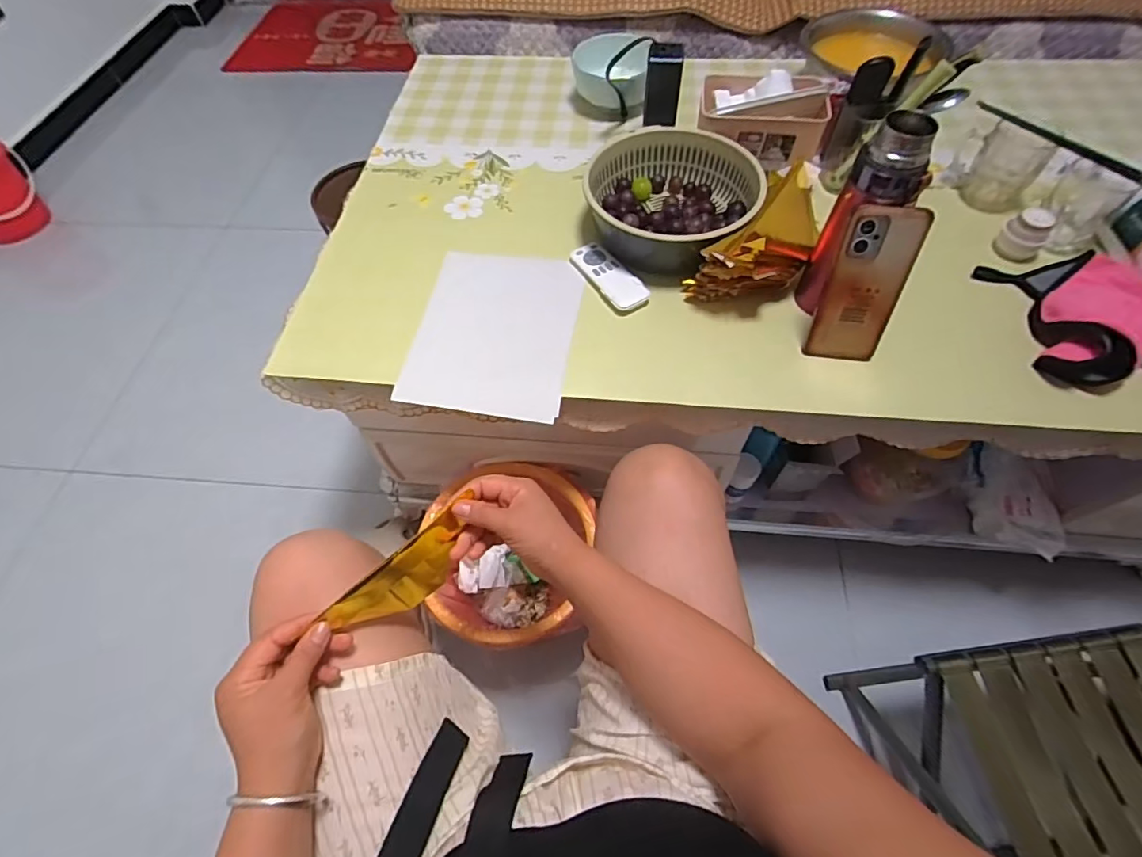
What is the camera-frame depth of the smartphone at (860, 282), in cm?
54.7
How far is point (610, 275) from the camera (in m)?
0.670
